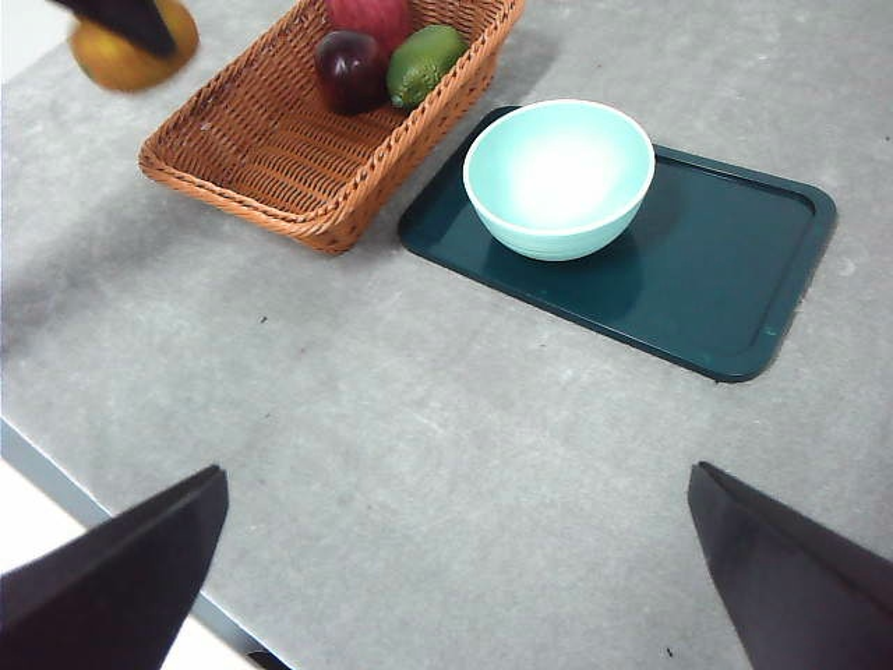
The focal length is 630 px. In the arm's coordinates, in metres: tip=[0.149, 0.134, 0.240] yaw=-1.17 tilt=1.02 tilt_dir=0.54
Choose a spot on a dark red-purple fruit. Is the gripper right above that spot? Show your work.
Dark red-purple fruit: pixel (349, 71)
Going straight down, the gripper lands at: (557, 668)
Gap right in the image ≈ -0.119 m
Gap up in the image ≈ 0.404 m
Image right, in the arm's axes = (cos(yaw), sin(yaw)) = (cos(-1.17), sin(-1.17)) = (0.390, -0.921)
Image up, in the arm's axes = (-sin(yaw), cos(yaw)) = (0.921, 0.390)
Move = gap right * image right + gap up * image up = -0.119 * (0.390, -0.921) + 0.404 * (0.921, 0.390) = (0.326, 0.267) m
Goal = tip + move = (0.149, 0.134) + (0.326, 0.267) = (0.475, 0.401) m
Length of the move = sqrt(0.326^2 + 0.267^2) = 0.421 m
Lined up (within 0.02 m)? 0.421 >= 0.02, so no
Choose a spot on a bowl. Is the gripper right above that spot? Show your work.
Bowl: pixel (558, 176)
Going straight down, the gripper lands at: (557, 668)
Gap right in the image ≈ 0.030 m
Gap up in the image ≈ 0.308 m
Image right, in the arm's axes = (cos(yaw), sin(yaw)) = (cos(-1.17), sin(-1.17)) = (0.390, -0.921)
Image up, in the arm's axes = (-sin(yaw), cos(yaw)) = (0.921, 0.390)
Move = gap right * image right + gap up * image up = 0.030 * (0.390, -0.921) + 0.308 * (0.921, 0.390) = (0.295, 0.092) m
Goal = tip + move = (0.149, 0.134) + (0.295, 0.092) = (0.444, 0.226) m
Length of the move = sqrt(0.295^2 + 0.092^2) = 0.309 m
Lined up (within 0.02 m)? 0.309 >= 0.02, so no
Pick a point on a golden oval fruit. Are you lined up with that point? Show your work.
Golden oval fruit: pixel (126, 48)
Going straight down, the gripper lands at: (557, 668)
Gap right in the image ≈ -0.169 m
Gap up in the image ≈ 0.242 m
Image right, in the arm's axes = (cos(yaw), sin(yaw)) = (cos(-1.17), sin(-1.17)) = (0.390, -0.921)
Image up, in the arm's axes = (-sin(yaw), cos(yaw)) = (0.921, 0.390)
Move = gap right * image right + gap up * image up = -0.169 * (0.390, -0.921) + 0.242 * (0.921, 0.390) = (0.157, 0.250) m
Goal = tip + move = (0.149, 0.134) + (0.157, 0.250) = (0.306, 0.384) m
Length of the move = sqrt(0.157^2 + 0.250^2) = 0.295 m
Lined up (within 0.02 m)? 0.295 >= 0.02, so no
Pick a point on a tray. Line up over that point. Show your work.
Tray: pixel (726, 265)
Going straight down, the gripper lands at: (557, 668)
Gap right in the image ≈ 0.128 m
Gap up in the image ≈ 0.225 m
Image right, in the arm's axes = (cos(yaw), sin(yaw)) = (cos(-1.17), sin(-1.17)) = (0.390, -0.921)
Image up, in the arm's axes = (-sin(yaw), cos(yaw)) = (0.921, 0.390)
Move = gap right * image right + gap up * image up = 0.128 * (0.390, -0.921) + 0.225 * (0.921, 0.390) = (0.257, -0.030) m
Goal = tip + move = (0.149, 0.134) + (0.257, -0.030) = (0.406, 0.104) m
Length of the move = sqrt(0.257^2 + (-0.030)^2) = 0.259 m
Lined up to begin with (within 0.02 m)? 0.259 >= 0.02, so no
